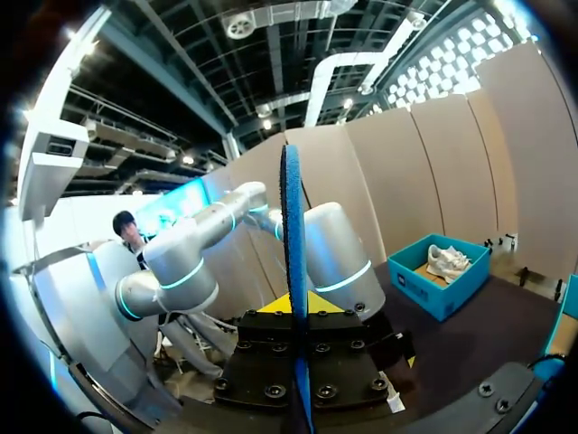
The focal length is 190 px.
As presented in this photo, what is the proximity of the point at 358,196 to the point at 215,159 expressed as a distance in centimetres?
618.3

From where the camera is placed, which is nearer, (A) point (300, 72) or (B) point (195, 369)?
(B) point (195, 369)

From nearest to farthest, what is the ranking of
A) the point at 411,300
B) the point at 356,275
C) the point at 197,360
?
1. the point at 356,275
2. the point at 411,300
3. the point at 197,360

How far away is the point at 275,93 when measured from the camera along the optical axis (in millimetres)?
4541

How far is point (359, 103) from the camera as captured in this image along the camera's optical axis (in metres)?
5.252

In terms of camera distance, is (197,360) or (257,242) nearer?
(197,360)

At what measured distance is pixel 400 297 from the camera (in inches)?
26.53

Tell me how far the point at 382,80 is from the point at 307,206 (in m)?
5.469

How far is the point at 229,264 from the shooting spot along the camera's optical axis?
2051 mm

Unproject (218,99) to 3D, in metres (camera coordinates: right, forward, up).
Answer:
(-2.243, 3.952, 3.309)

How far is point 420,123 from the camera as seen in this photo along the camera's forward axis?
156.9cm

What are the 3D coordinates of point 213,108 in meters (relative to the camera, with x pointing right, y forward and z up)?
(-2.586, 4.417, 3.328)

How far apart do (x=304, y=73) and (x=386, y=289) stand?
5448 mm

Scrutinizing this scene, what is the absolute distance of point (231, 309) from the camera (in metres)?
2.144

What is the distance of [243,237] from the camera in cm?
206.2

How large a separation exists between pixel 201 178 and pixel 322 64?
12.300ft

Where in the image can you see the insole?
(291,235)

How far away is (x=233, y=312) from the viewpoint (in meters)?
2.153
